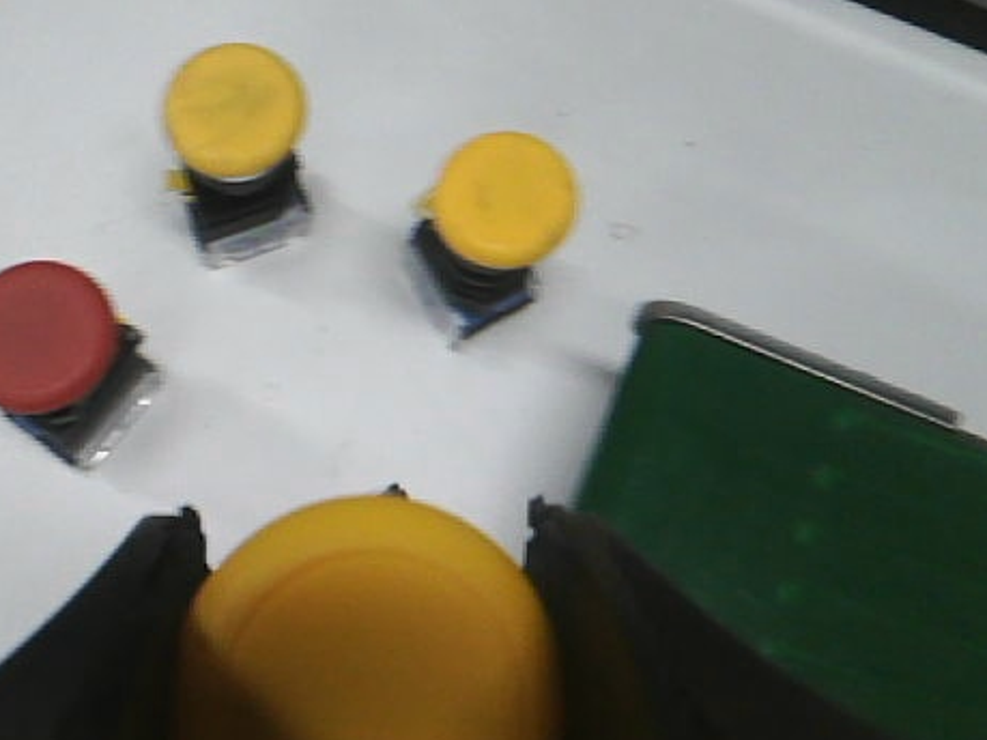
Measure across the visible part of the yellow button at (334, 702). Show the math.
Real size ≈ 3.6 cm
Opposite edges: (179, 702), (555, 702)
Size in the image = 555 − 179 = 376 px
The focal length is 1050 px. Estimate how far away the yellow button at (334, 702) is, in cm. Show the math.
Depth = focal length × real size ÷ size in the image = 1050 × 3.6 ÷ 376 = 10.1 cm
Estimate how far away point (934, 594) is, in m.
0.264
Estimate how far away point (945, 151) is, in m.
0.386
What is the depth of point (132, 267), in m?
0.344
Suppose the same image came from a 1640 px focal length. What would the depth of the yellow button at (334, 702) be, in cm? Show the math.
Depth = focal length × real size ÷ size in the image = 1640 × 3.6 ÷ 376 = 15.7 cm
